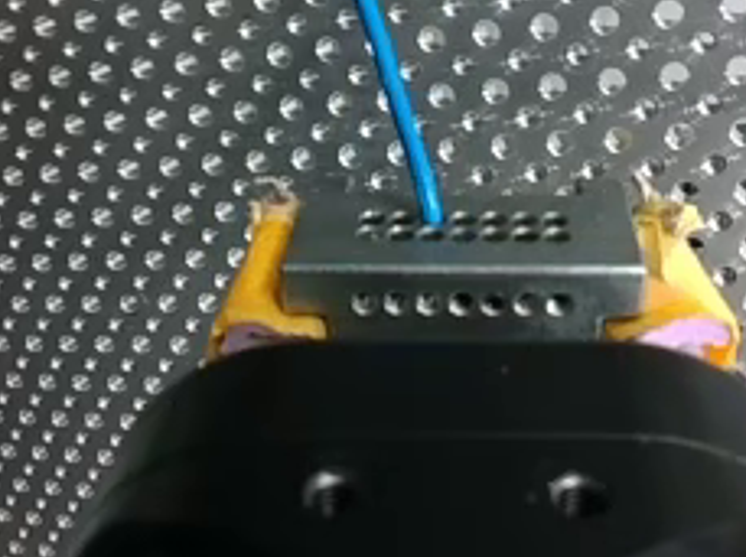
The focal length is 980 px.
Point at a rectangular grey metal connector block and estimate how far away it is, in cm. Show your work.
Pixel: (526, 271)
Opposite edges: (284, 275), (638, 258)
Apparent size = √((638 − 284)² + (275 − 258)²) = 354 px
Real size ≈ 4.0 cm
Distance from the camera = focal length × real size / apparent size = 980 × 4.0 / 354 = 11.1 cm
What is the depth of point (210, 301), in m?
0.41
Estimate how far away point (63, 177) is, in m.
0.41
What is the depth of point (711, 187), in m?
0.32
